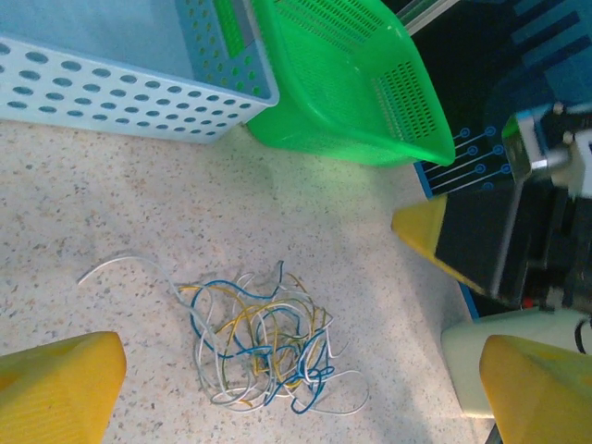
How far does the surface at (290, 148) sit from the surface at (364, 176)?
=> 0.173 m
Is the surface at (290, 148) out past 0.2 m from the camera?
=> yes
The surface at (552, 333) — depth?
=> 0.415 m
